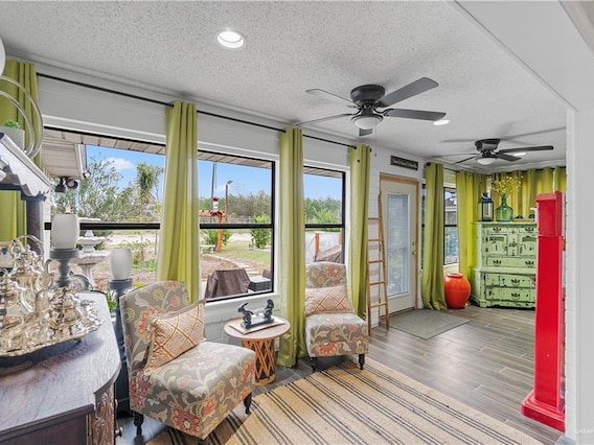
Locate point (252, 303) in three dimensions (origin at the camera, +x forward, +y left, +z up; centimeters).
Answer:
(339, 49, -89)

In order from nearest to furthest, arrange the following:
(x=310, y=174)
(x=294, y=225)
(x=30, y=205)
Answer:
(x=30, y=205)
(x=294, y=225)
(x=310, y=174)

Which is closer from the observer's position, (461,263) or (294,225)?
(294,225)

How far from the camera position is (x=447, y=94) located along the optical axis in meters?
2.62

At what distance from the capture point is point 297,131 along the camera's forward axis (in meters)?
3.37

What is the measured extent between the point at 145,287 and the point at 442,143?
4.04m

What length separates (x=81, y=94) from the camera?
91.3 inches

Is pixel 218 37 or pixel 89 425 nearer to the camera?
pixel 89 425

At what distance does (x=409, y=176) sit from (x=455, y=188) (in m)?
1.44

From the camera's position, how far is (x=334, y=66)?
2.16 meters

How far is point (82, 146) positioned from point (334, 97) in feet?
6.94

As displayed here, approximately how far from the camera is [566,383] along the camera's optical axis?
2.03 metres

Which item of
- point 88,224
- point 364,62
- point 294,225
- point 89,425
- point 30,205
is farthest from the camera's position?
point 294,225

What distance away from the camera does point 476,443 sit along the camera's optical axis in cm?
206

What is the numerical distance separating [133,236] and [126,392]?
4.12 ft

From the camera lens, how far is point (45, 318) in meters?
1.04

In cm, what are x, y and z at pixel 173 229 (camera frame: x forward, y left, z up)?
(262, 105, -6)

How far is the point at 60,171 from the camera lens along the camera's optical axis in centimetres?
263

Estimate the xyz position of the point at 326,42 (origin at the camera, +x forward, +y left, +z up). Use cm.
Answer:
(188, -18, 110)

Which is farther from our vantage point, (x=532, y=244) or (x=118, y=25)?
(x=532, y=244)

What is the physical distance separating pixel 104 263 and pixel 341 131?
2.89 metres

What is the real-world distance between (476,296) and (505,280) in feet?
1.80

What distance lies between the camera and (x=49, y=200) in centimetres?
238
